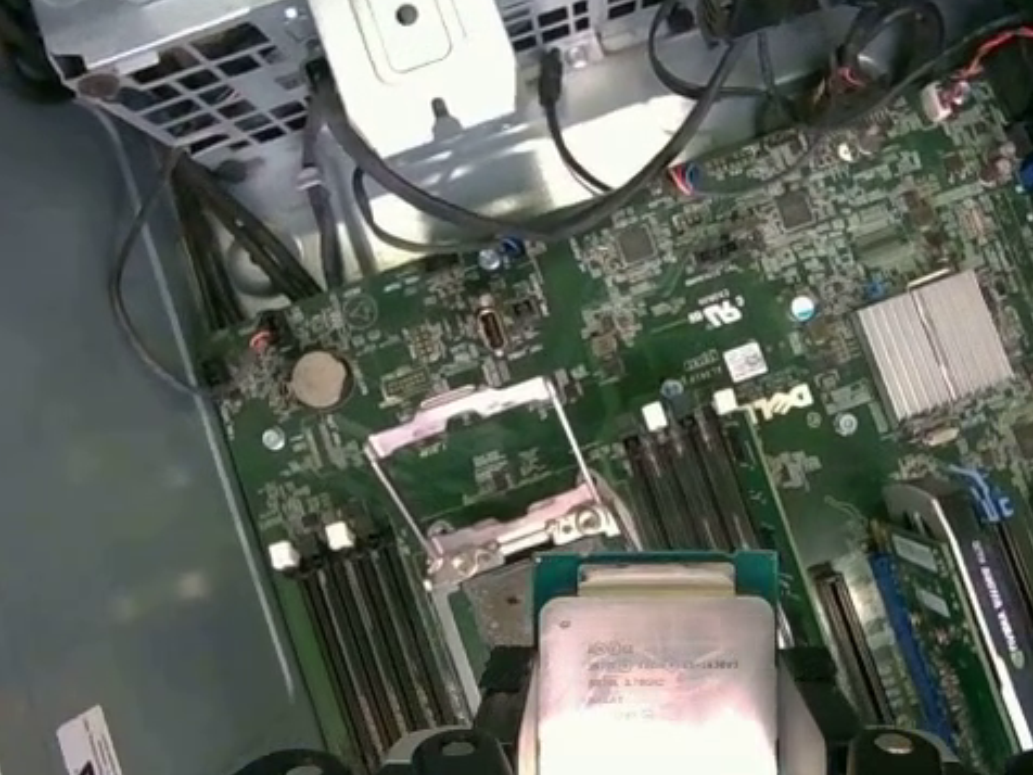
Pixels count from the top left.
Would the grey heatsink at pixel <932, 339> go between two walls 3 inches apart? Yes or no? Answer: Yes.
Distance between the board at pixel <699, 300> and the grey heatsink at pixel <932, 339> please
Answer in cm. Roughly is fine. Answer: 8 centimeters
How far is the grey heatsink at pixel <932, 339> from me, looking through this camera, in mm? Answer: Approximately 299 millimeters.
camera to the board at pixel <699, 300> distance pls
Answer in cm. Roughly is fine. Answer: The depth is 31 centimeters.
